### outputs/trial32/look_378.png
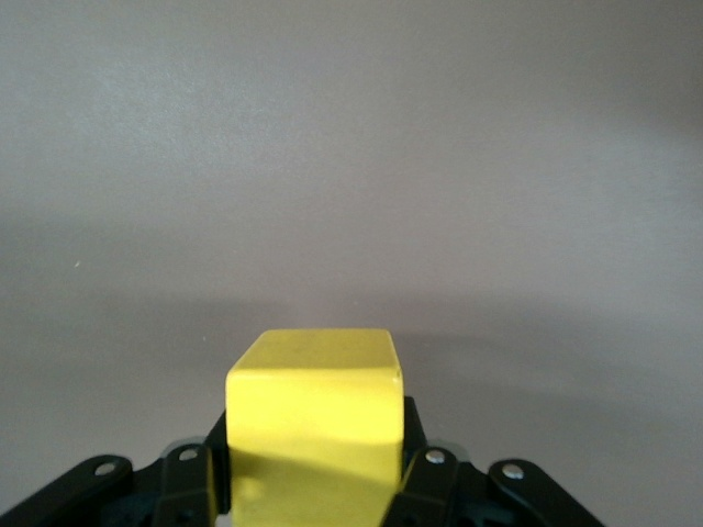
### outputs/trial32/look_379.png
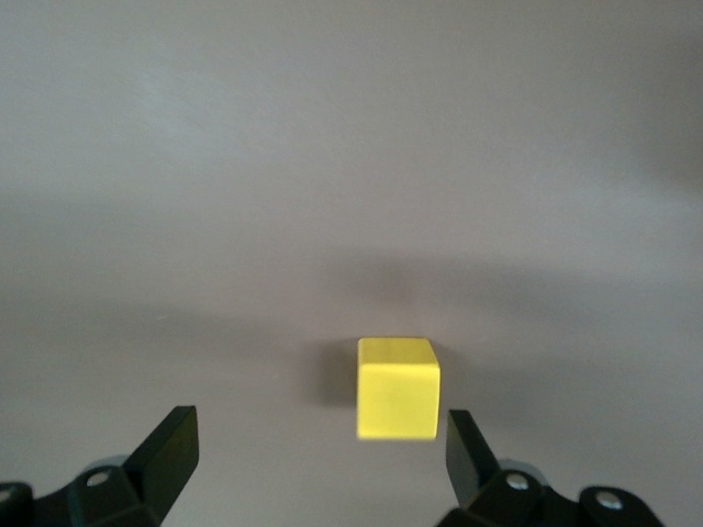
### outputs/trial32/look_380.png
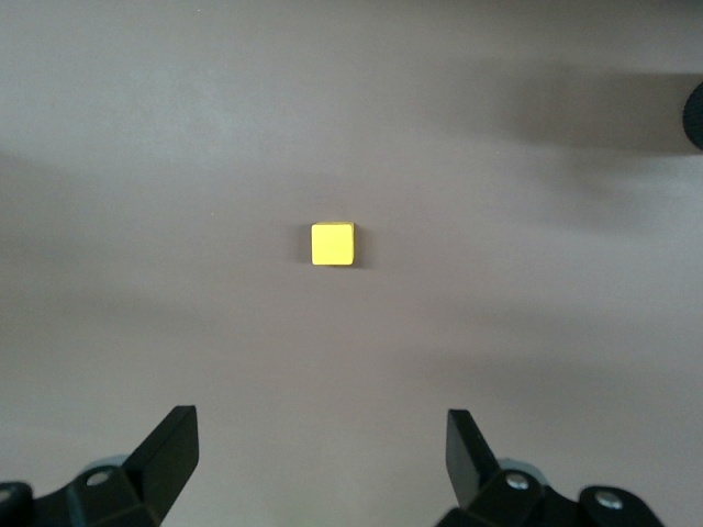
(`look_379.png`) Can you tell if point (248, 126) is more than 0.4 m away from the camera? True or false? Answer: False.
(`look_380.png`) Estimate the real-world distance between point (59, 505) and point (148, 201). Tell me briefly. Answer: Around 0.531 m.
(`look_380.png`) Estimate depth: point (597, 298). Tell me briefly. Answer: Depth: 0.561 m.
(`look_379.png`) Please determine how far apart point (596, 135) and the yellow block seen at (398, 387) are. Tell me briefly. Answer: About 0.208 m, straight-line.
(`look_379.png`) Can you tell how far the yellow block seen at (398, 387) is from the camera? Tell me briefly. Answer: Estimated at 0.257 m.
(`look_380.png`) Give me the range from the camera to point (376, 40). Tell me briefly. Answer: Depth: 0.522 m.
